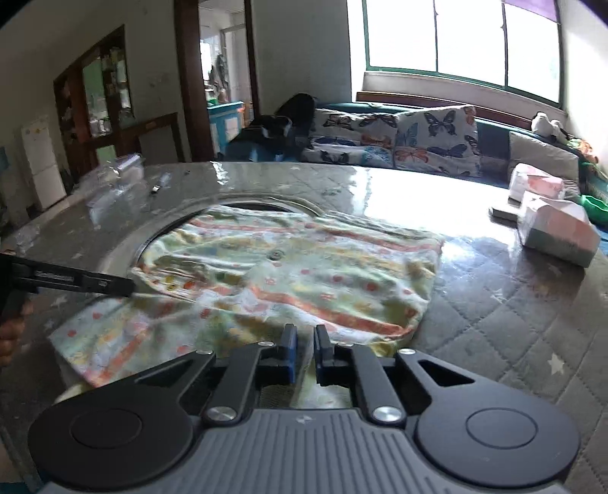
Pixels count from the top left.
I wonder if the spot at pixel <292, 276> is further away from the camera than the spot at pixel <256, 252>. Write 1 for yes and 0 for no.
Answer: 0
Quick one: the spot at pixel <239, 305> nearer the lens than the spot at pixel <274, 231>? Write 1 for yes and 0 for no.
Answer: 1
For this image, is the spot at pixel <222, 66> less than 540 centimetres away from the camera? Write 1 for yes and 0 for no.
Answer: 1
